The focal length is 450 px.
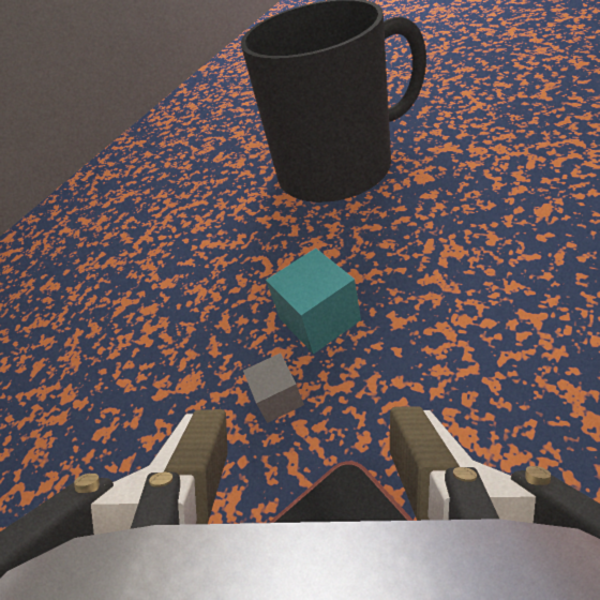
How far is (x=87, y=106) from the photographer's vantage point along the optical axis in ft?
1.41

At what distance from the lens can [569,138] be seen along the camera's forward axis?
0.32 m

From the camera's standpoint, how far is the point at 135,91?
0.47 meters

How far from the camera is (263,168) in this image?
0.37 metres

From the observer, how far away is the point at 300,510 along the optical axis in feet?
0.59

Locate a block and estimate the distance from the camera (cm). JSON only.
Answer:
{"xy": [273, 388], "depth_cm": 20.8}

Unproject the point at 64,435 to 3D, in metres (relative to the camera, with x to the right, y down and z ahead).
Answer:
(-0.123, 0.071, 0.237)

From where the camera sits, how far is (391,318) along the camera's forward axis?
0.805 feet

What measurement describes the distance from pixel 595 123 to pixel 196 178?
0.30 metres

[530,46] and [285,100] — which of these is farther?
[530,46]

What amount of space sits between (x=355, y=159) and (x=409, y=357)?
0.475ft

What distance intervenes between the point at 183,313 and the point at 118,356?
0.04m

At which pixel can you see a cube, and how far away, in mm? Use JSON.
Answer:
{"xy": [315, 299], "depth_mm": 221}

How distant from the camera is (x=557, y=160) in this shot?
30.5cm

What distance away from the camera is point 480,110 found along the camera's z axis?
1.192ft

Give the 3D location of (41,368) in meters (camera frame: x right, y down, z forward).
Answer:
(-0.156, 0.041, 0.273)

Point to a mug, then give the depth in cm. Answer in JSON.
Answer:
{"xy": [329, 94], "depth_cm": 26.7}

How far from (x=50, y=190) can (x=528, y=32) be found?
0.48 meters

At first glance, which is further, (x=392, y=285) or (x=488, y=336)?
(x=392, y=285)

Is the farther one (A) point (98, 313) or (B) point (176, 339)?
(A) point (98, 313)
